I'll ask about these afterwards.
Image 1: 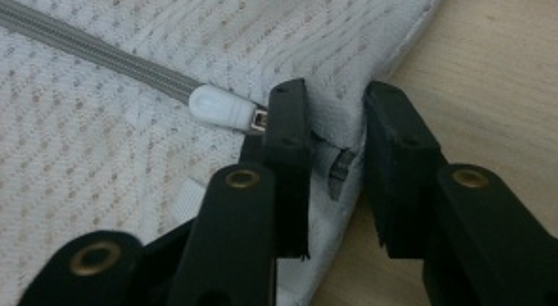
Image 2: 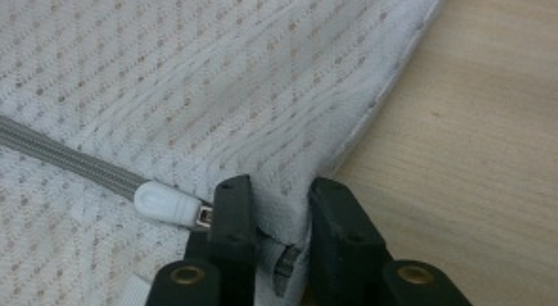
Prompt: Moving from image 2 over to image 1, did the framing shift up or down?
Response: down

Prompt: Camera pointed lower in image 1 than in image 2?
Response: yes

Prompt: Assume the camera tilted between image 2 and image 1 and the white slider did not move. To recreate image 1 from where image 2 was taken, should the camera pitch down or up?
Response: down

